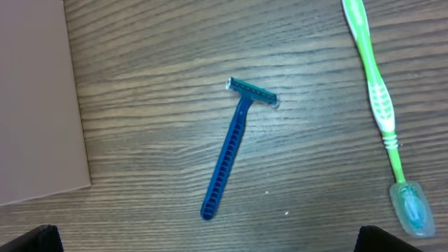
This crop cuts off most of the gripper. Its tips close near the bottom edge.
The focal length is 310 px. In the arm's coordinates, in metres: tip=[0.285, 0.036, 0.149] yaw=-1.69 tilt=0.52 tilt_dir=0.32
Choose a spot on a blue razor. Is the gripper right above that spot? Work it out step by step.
Blue razor: pixel (234, 146)
Spot straight below the gripper: (251, 181)
Error right in the image ≈ -0.014 m
Error up in the image ≈ 0.027 m
Image right, in the arm's axes = (cos(yaw), sin(yaw)) = (cos(-1.69), sin(-1.69)) = (-0.119, -0.993)
Image up, in the arm's axes = (-sin(yaw), cos(yaw)) = (0.993, -0.119)
Move = error right * image right + error up * image up = -0.014 * (-0.119, -0.993) + 0.027 * (0.993, -0.119) = (0.028, 0.011) m
Goal = tip + move = (0.285, 0.036) + (0.028, 0.011) = (0.313, 0.047) m
Length of the move = sqrt(0.028^2 + 0.011^2) = 0.030 m
Lined up (within 0.02 m)? 0.030 >= 0.02, so no
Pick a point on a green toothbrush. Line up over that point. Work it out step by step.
Green toothbrush: pixel (377, 103)
Spot straight below the gripper: (251, 181)
Error right in the image ≈ 0.090 m
Error up in the image ≈ 0.059 m
Image right, in the arm's axes = (cos(yaw), sin(yaw)) = (cos(-1.69), sin(-1.69)) = (-0.119, -0.993)
Image up, in the arm's axes = (-sin(yaw), cos(yaw)) = (0.993, -0.119)
Move = error right * image right + error up * image up = 0.090 * (-0.119, -0.993) + 0.059 * (0.993, -0.119) = (0.048, -0.096) m
Goal = tip + move = (0.285, 0.036) + (0.048, -0.096) = (0.333, -0.060) m
Length of the move = sqrt(0.048^2 + (-0.096)^2) = 0.107 m
Lined up before moving (within 0.02 m)? 0.107 >= 0.02, so no
